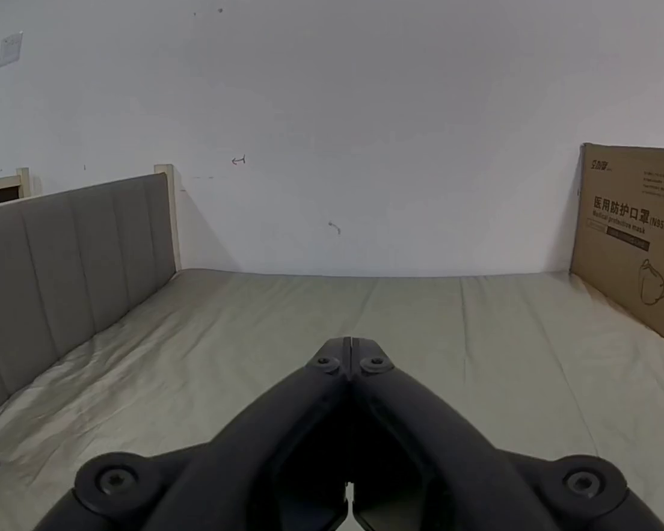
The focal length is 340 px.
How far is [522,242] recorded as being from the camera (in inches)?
44.97

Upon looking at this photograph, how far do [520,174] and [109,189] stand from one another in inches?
51.81

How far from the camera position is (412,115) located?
3.334 ft

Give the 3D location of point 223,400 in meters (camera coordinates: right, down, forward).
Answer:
(-0.201, 0.259, 0.597)

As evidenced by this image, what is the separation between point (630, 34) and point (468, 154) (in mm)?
958

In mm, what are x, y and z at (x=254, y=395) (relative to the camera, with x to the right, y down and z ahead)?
(-145, 251, 617)

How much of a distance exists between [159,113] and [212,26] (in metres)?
0.377

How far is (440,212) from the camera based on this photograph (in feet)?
3.688

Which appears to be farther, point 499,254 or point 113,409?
point 499,254

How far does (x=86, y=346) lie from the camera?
0.692m

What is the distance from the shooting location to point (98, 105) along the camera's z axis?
106.9 cm

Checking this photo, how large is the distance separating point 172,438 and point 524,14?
1.536 m

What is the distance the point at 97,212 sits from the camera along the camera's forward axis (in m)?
0.741

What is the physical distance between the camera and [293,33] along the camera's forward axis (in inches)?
37.16

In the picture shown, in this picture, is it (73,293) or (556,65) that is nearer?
(73,293)

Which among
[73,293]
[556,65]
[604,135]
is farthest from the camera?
[604,135]

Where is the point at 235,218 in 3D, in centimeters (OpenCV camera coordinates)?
(-34.6, -15.9, 118.4)

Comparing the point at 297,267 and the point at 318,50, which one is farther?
the point at 297,267

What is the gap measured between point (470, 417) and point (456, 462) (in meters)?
0.580

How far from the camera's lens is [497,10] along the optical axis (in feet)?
2.787

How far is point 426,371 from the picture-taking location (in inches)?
26.82

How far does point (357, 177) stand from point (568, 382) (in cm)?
86.0

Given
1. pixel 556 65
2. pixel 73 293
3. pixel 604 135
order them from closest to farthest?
pixel 73 293 → pixel 556 65 → pixel 604 135
